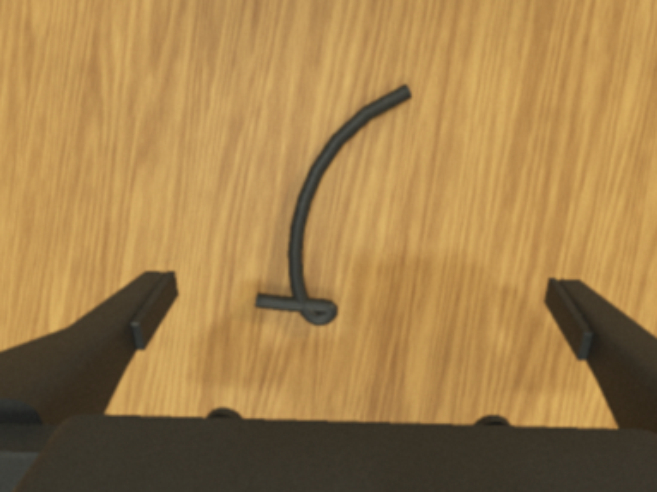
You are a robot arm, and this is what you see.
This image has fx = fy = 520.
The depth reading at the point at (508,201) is 20.4 cm.
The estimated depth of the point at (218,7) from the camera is 20.2 cm.
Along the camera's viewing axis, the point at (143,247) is 20.8 cm out.
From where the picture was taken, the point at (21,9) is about 20.4 cm away.
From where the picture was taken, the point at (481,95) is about 20.2 cm away.
